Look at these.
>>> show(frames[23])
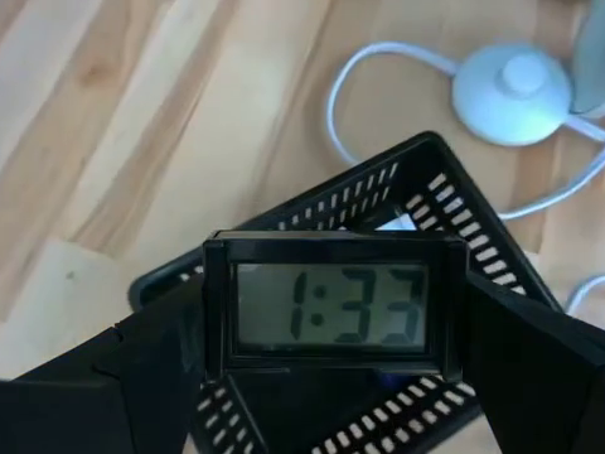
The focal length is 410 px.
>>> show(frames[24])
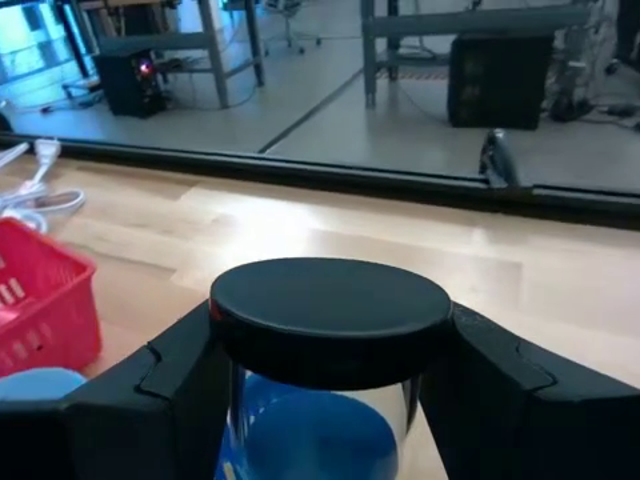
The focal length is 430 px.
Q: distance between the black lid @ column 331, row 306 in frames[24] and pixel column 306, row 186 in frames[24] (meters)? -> 0.310
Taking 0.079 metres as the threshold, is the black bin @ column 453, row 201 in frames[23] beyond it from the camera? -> Yes.
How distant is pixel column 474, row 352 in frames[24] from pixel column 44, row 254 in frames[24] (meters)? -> 0.250
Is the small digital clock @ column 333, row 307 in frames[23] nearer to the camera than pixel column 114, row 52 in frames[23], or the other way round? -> small digital clock @ column 333, row 307 in frames[23]
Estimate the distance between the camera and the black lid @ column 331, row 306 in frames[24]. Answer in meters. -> 0.082
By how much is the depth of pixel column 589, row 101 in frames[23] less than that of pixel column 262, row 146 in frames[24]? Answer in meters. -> 2.275
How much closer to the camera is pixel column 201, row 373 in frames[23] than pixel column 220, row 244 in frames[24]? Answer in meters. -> 0.236
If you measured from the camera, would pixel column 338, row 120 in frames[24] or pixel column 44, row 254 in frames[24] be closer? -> pixel column 44, row 254 in frames[24]
